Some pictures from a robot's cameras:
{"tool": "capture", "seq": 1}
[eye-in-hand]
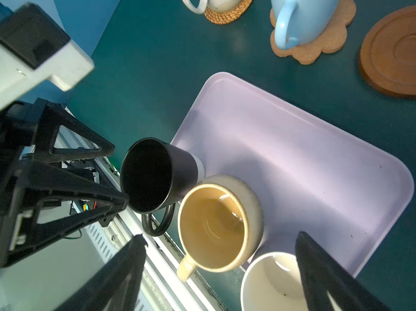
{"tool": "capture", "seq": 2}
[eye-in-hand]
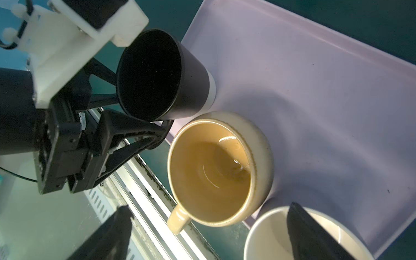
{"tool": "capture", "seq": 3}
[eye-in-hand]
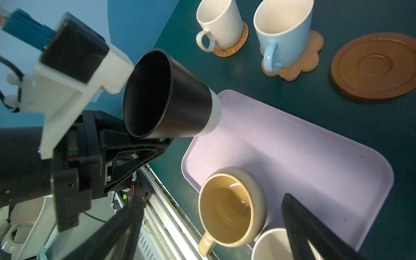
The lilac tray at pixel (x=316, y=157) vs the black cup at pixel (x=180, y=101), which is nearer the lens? black cup
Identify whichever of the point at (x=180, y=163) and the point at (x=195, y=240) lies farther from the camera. point at (x=180, y=163)
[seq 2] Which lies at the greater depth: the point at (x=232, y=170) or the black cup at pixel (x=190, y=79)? point at (x=232, y=170)
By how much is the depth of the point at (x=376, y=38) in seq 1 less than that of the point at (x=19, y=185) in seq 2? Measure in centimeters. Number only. 27.9
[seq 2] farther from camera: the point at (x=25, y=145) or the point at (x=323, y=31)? point at (x=323, y=31)
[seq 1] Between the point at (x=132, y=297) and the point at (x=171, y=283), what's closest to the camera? point at (x=132, y=297)
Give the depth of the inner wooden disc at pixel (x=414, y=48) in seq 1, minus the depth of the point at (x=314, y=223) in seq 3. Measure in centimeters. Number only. 12.6
